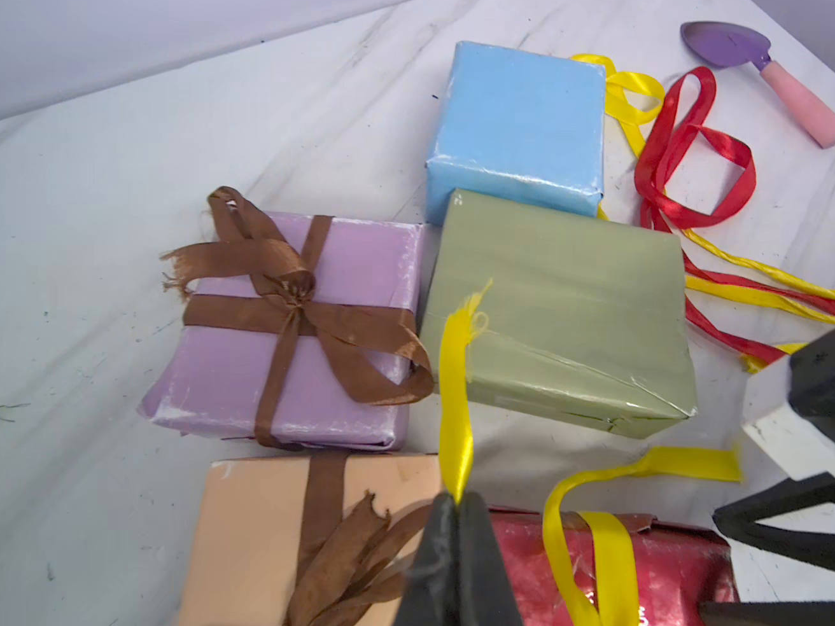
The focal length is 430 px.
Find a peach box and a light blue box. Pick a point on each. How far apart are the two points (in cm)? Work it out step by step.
Peach box: at (252, 533), depth: about 22.1 cm
Light blue box: at (519, 117), depth: about 33.6 cm
Gap across the image: about 28.3 cm
Depth gap = 33.6 - 22.1 = 11.5 cm
Straight-line distance = sqrt(gap across the image^2 + depth gap^2) = sqrt(28.3^2 + 11.5^2) = 30.5 cm
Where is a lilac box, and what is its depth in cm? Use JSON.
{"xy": [352, 270], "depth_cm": 27.4}
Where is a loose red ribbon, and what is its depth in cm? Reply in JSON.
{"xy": [652, 175], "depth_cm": 40.2}
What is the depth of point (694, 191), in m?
0.415
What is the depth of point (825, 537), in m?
0.218
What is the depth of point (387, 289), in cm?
26.9
